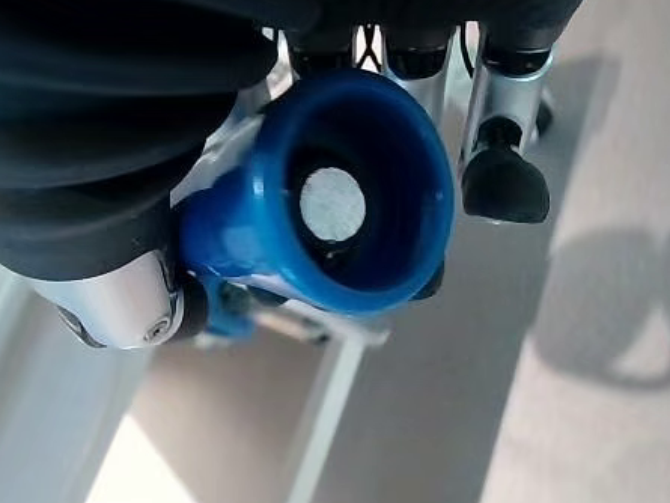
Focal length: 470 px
**Question:** What's the straight distance from the surface at (584,461) over to the surface at (307,100)?
**Answer:** about 52.9 centimeters

**Question:** quick check: the surface at (584,461) or the surface at (217,234) closer to cam?
**Answer:** the surface at (217,234)

**Question:** Find the distance between the surface at (556,264) and the camera.
**Answer:** about 57.3 centimeters

**Question:** From where the camera stands, is the surface at (544,437) or the surface at (307,100) closer?
**Answer:** the surface at (307,100)

**Question:** How far from the camera would you say the surface at (589,309) is?
**Answer:** about 52.8 centimeters

**Question:** Need depth of the surface at (529,378) from the camera.
**Answer:** about 54.7 centimeters

**Question:** The surface at (556,264) and the surface at (529,378): distance?
**Answer:** about 14.2 centimeters

**Question:** How far off is the surface at (217,234) from the surface at (589,309)?
**Answer:** about 54.0 centimeters

